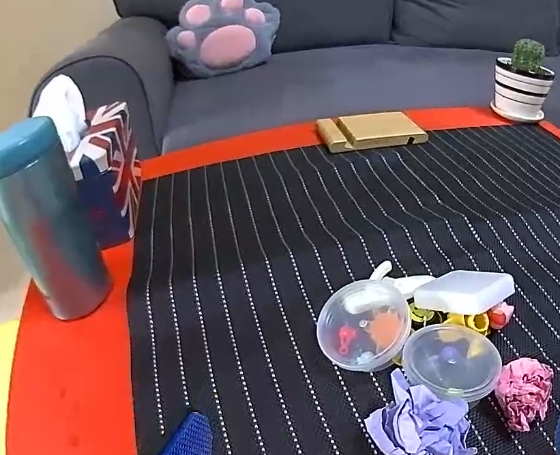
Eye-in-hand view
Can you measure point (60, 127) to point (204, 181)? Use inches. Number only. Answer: 7.1
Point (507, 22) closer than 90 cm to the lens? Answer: Nope
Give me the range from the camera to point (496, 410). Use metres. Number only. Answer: 0.211
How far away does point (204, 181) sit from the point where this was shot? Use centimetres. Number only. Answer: 47.9
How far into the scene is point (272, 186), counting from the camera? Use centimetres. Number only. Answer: 45.2
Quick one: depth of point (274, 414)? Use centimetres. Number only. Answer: 23.8
